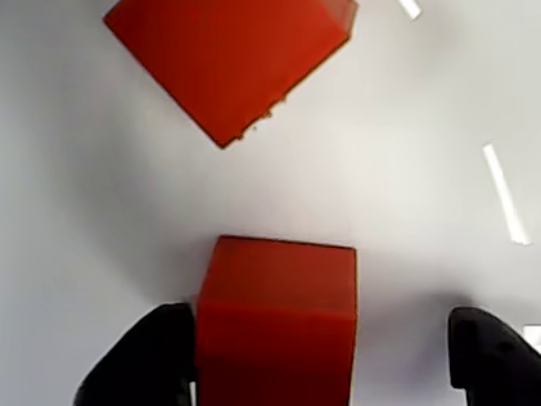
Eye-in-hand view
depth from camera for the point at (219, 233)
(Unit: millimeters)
109 millimetres
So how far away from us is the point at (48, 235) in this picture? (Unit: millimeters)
113 millimetres
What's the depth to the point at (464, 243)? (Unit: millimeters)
105 millimetres
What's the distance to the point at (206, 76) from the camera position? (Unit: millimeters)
77 millimetres
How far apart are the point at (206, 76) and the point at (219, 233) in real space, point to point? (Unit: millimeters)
37 millimetres
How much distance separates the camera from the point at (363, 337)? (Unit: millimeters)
114 millimetres
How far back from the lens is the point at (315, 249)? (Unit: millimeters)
106 millimetres
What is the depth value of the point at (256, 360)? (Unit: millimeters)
90 millimetres
